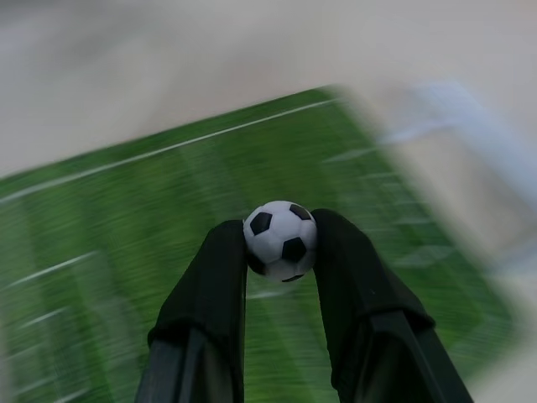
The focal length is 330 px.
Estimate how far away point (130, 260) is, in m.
0.17
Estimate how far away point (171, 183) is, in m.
0.20
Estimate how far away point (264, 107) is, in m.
0.24
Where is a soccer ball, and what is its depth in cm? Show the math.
Location: (280, 240)
Edge pixels: (280, 201), (280, 280)
Apparent size = 280 - 201 = 79 px
True size ~ 2.2 cm
Distance = focal length * true size / apparent size = 330 * 2.2 / 79 = 9.2 cm
